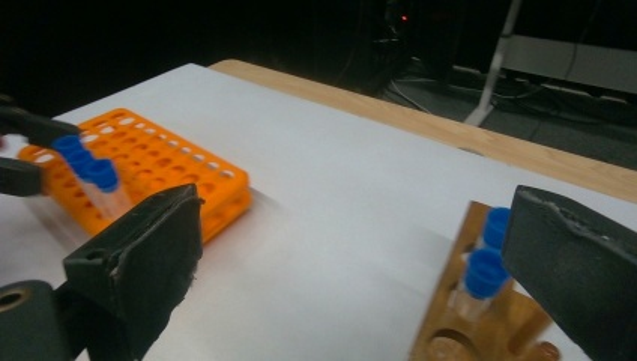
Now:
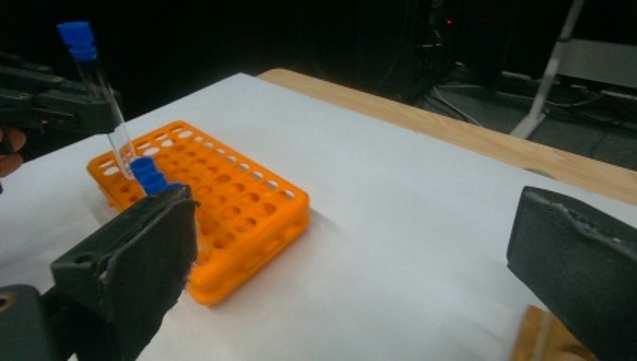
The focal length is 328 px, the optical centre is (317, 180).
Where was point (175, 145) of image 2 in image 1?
[115, 131]
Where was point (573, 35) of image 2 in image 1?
[514, 31]
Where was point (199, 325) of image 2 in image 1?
hidden
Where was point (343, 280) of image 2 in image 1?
[283, 254]
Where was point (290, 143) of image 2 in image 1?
[238, 129]
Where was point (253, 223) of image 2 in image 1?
hidden
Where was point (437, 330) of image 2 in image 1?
[368, 292]
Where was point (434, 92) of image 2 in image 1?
[392, 86]
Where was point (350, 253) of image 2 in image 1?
[291, 229]
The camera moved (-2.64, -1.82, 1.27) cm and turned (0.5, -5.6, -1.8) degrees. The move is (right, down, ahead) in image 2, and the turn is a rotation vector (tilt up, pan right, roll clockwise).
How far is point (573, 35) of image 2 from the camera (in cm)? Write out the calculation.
Same point in image 1: (514, 31)
Lens distortion: small
Corrected for the turn = (514, 31) rotated by (-0.5, 5.6, 1.8) degrees = (565, 32)
Disparity in x = 565 − 573 = -8 px, too small to triangulate
Estimated depth ≈ 132.6 cm
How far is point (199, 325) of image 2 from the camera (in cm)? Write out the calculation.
Same point in image 1: hidden, so can't triangulate
Estimated depth ≈ 25.9 cm
